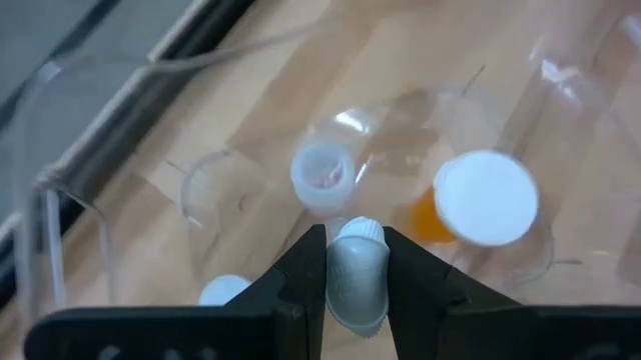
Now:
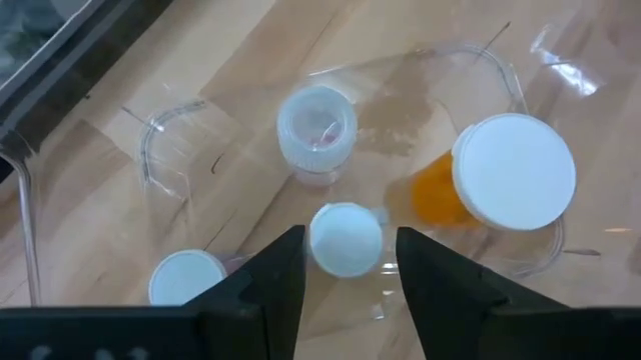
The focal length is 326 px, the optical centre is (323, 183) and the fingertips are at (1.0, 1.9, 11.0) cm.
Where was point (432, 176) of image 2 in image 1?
[426, 201]
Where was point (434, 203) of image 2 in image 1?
[430, 224]
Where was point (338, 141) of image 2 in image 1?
[341, 181]
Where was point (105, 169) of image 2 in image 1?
[152, 211]
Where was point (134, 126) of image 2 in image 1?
[174, 174]
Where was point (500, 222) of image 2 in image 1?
[475, 239]
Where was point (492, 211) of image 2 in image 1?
[468, 231]
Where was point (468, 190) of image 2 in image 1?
[446, 215]
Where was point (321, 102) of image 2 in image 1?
[324, 152]
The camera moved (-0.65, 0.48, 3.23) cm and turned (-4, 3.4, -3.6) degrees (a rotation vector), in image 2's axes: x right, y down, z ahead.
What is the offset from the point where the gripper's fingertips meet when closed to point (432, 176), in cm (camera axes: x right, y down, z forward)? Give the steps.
In image 1: (426, 201)
Lens distortion: small
With the camera's turn undone = (426, 201) rotated by (4, -3.4, 3.6) degrees = (404, 184)
Disparity in x = 404 − 432 = -28 px
Pixels from centre = 404 − 323 = 81 px
Depth = (focal length × move right − pixels from centre × move ahead) ÷ disparity = (326 × (-0.65) − 81 × 3.23) ÷ (-28) = (-211.9 − 261.63) ÷ (-28) = -473.53 ÷ (-28) = 16.9 cm
Right of the camera = (x − centre x) × depth ÷ focal length = (432 − 323) × 16.9 ÷ 326 = 5.7 cm
Down from the camera = (y − centre y) × depth ÷ focal length = (176 − 183) × 16.9 ÷ 326 = -0.4 cm
From the fingertips = (right, down, depth) − fingertips = (5.7, -0.4, 16.9) − (1.0, 1.9, 11.0) = (4.7, -2.3, 5.9) cm
Between the fingers? no
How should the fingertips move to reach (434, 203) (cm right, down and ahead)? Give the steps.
In image 1: (430, 224)
Lens distortion: small
With the camera's turn undone = (430, 224) rotated by (4, -3.4, 3.6) degrees = (406, 206)
Disparity in x = 406 − 434 = -28 px
Pixels from centre = 406 − 323 = 83 px
Depth = (focal length × move right − pixels from centre × move ahead) ÷ disparity = (326 × (-0.65) − 83 × 3.23) ÷ (-28) = (-211.9 − 268.09) ÷ (-28) = -479.99 ÷ (-28) = 17.1 cm
Right of the camera = (x − centre x) × depth ÷ focal length = (434 − 323) × 17.1 ÷ 326 = 5.8 cm
Down from the camera = (y − centre y) × depth ÷ focal length = (203 − 183) × 17.1 ÷ 326 = 1.0 cm
From the fingertips = (right, down, depth) − fingertips = (5.8, 1.0, 17.1) − (1.0, 1.9, 11.0) = (4.8, -0.9, 6.1) cm
Between the fingers? no
